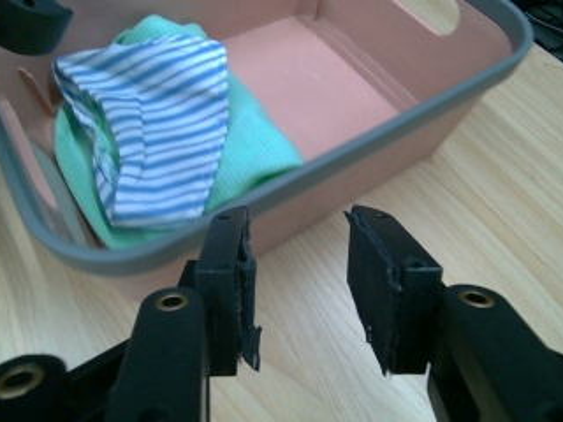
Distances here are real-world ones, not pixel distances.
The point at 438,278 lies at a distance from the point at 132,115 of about 204 mm.
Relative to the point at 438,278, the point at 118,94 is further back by 162 mm.
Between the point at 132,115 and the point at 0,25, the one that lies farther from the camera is the point at 132,115.
